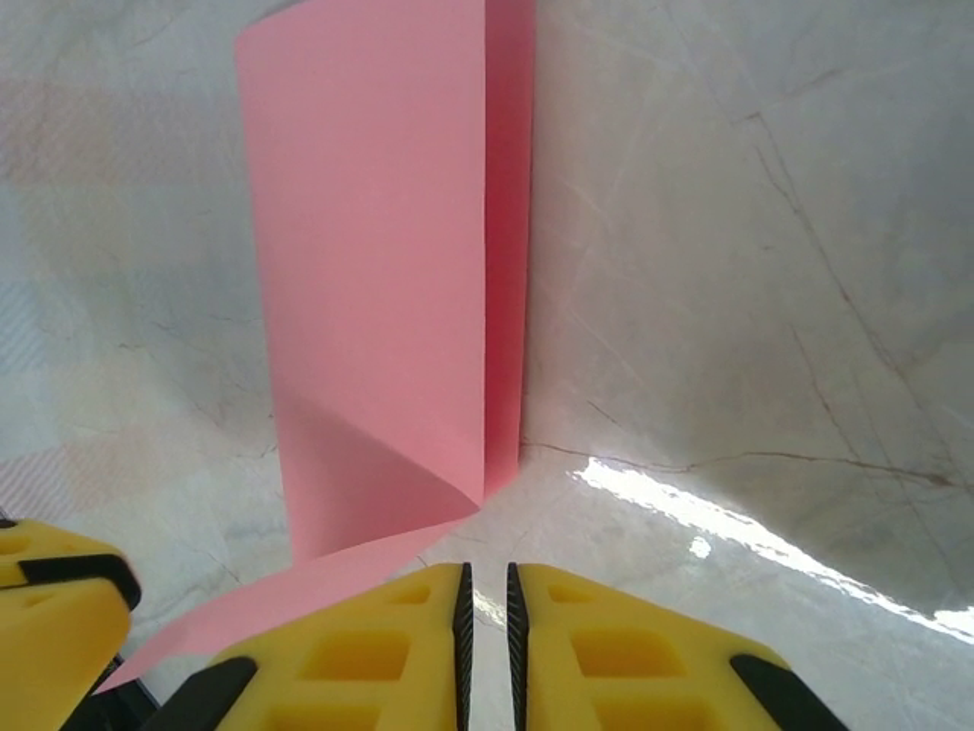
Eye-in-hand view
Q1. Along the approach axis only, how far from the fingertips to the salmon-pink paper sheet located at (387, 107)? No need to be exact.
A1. 7 centimeters or so.

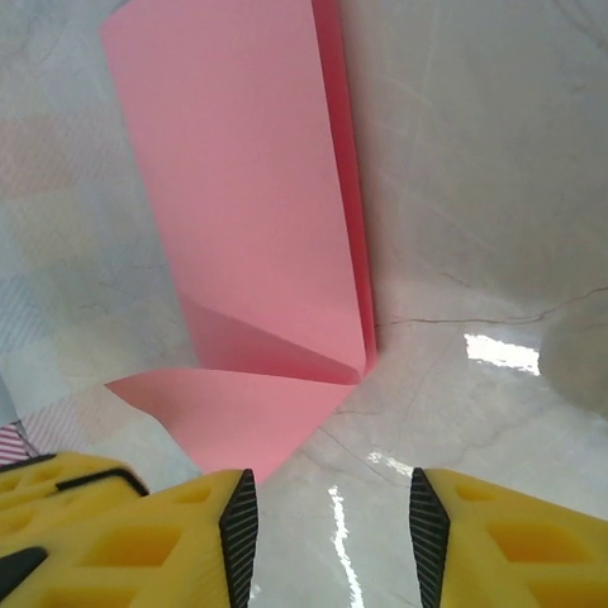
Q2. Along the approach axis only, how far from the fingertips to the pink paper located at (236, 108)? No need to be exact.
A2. 7 centimeters or so.

